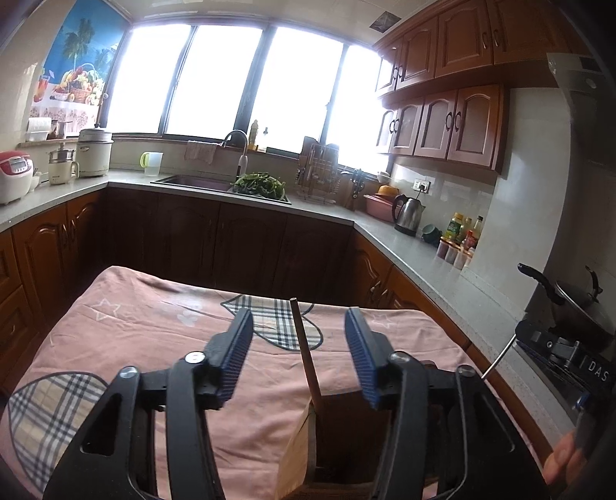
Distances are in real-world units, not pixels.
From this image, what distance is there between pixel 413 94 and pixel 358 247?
104.8cm

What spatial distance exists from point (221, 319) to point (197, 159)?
58.56 inches

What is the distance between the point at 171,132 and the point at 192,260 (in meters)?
1.18

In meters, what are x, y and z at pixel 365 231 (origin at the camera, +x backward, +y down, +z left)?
(-1.120, -0.100, -0.335)

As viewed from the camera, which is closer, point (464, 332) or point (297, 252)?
point (464, 332)

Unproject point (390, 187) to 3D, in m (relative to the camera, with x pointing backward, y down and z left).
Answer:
(-1.600, -0.475, -0.688)

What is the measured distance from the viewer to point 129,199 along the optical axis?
104.3 centimetres

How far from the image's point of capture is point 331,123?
1753 mm

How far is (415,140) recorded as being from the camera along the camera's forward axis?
1166 mm

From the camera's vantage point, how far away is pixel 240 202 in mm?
1152

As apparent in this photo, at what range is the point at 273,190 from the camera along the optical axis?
136.2cm

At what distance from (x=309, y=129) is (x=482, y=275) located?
1.62m

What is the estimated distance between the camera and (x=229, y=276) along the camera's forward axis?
1.31 m

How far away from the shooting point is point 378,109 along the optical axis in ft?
5.28

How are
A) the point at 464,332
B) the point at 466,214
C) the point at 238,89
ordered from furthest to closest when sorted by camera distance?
1. the point at 238,89
2. the point at 466,214
3. the point at 464,332

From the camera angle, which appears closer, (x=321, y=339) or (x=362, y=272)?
(x=321, y=339)

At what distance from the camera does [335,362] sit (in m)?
0.36

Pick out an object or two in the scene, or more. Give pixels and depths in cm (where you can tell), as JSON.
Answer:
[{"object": "wooden stick", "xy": [306, 354]}, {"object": "wooden holder", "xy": [297, 454]}, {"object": "sink", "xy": [193, 180]}, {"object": "L-shaped counter", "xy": [424, 261], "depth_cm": 86.5}, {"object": "kettle", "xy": [408, 209], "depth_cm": 131.8}, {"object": "pink cloth", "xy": [154, 327], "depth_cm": 32.3}]
